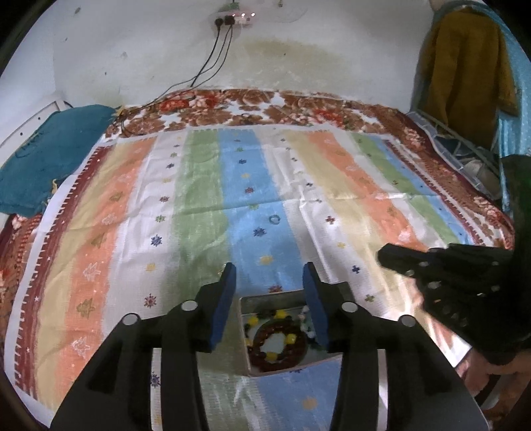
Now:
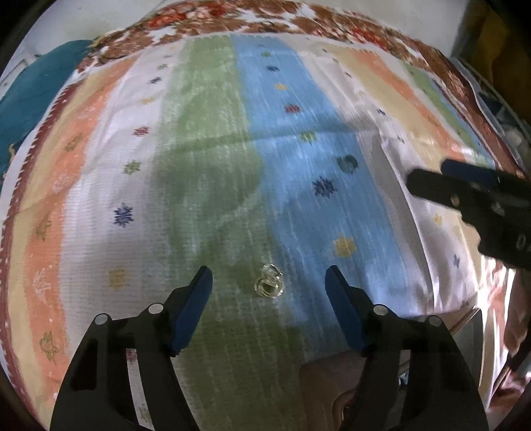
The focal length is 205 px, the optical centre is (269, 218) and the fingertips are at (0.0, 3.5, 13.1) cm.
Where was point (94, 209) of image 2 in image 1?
[138, 236]
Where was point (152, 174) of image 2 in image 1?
[172, 223]
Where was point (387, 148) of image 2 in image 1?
[304, 208]
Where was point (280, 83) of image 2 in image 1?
[245, 172]
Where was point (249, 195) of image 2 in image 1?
[220, 235]
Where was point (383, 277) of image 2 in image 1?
[289, 274]
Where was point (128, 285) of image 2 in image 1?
[157, 269]
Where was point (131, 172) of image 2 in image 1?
[160, 221]
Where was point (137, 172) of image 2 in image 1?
[163, 221]
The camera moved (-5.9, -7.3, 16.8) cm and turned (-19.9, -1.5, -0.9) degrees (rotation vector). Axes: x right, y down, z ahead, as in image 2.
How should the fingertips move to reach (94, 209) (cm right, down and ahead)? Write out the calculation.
Same point in image 1: (138, 236)
Lens distortion: too large to triangulate
Depth by eye ≈ 14.6 cm
Right of the camera ≈ -17.2 cm
Down from the camera ≈ -0.9 cm
From the fingertips = (right, down, depth) − fingertips = (-17.2, -0.9, 14.6) − (0.0, 3.5, 13.1) = (-17.2, -4.4, 1.5) cm
Between the fingers? no
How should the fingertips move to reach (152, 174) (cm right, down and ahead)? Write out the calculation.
Same point in image 1: (172, 223)
Lens distortion: too large to triangulate
Depth by eye ≈ 17.1 cm
Right of the camera ≈ -11.3 cm
Down from the camera ≈ -4.3 cm
From the fingertips = (right, down, depth) − fingertips = (-11.3, -4.3, 17.1) − (0.0, 3.5, 13.1) = (-11.3, -7.8, 4.0) cm
Between the fingers? no
